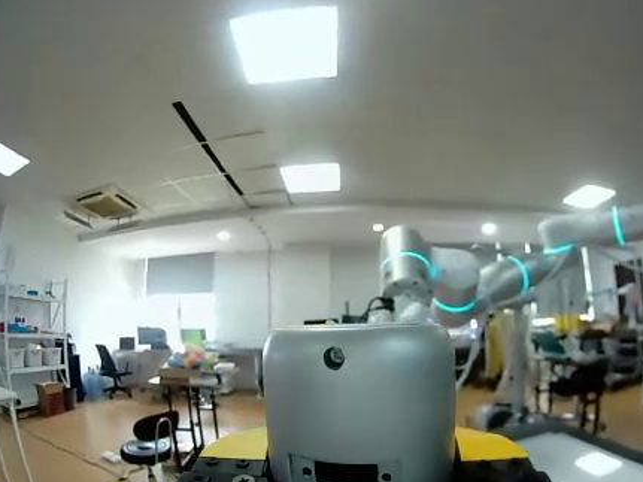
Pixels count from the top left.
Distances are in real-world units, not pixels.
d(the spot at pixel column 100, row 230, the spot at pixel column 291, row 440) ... 5336 mm
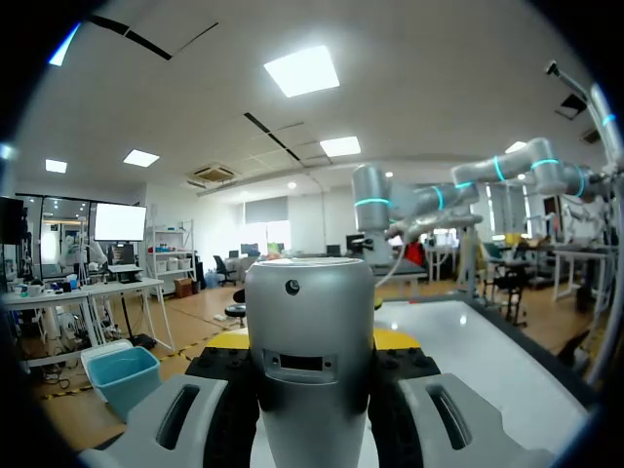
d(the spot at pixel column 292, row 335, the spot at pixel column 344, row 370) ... 24 mm
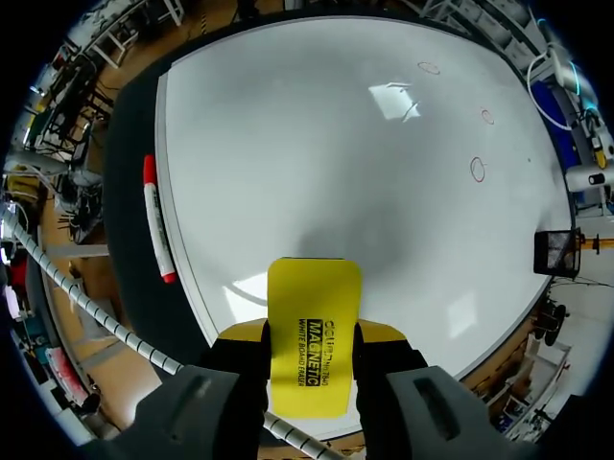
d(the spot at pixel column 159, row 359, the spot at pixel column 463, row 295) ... 367 mm
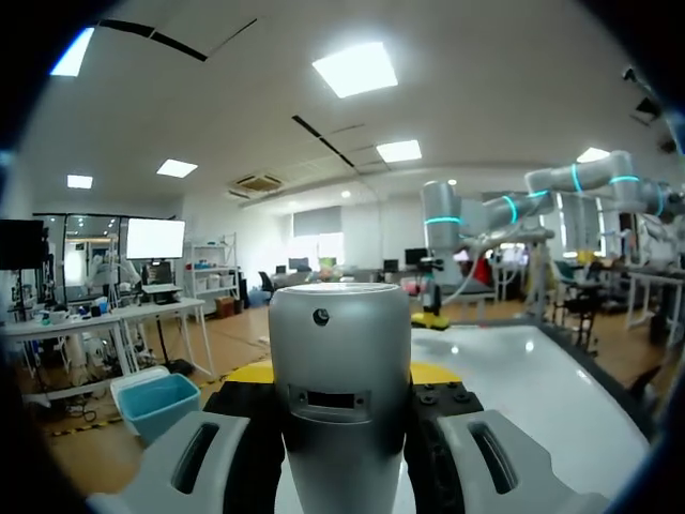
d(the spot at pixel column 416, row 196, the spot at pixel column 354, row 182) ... 1636 mm
